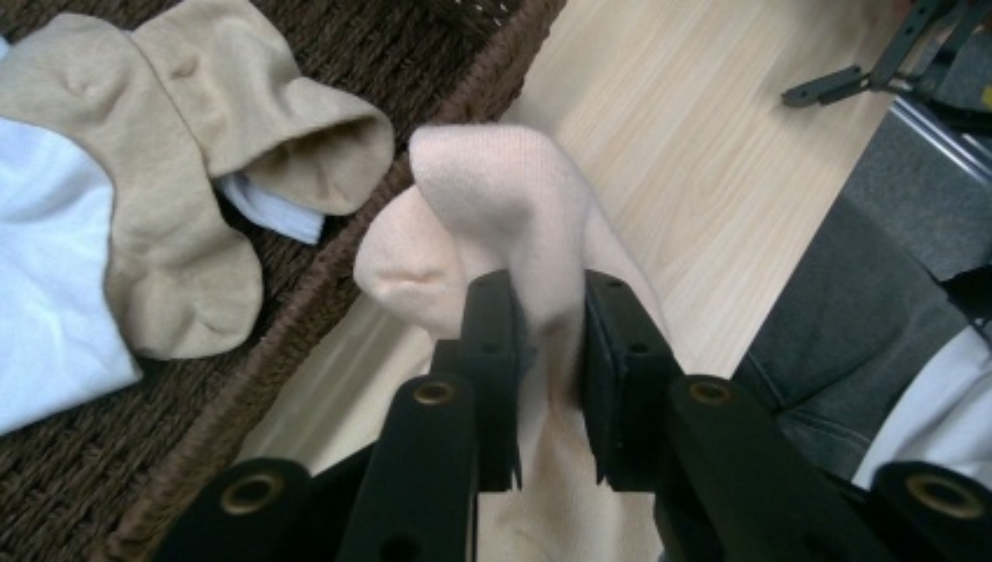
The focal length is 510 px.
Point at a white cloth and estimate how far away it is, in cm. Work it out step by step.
Pixel: (47, 270)
Endpoints: (70, 141), (70, 406)
Span in pixels = 406 - 141 = 265 px
True span: about 10.9 cm
Depth = focal length * true span / span in pixels = 510 * 10.9 / 265 = 21.0 cm
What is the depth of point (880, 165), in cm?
114.9
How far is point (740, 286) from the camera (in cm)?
29.8
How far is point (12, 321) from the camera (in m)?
0.210
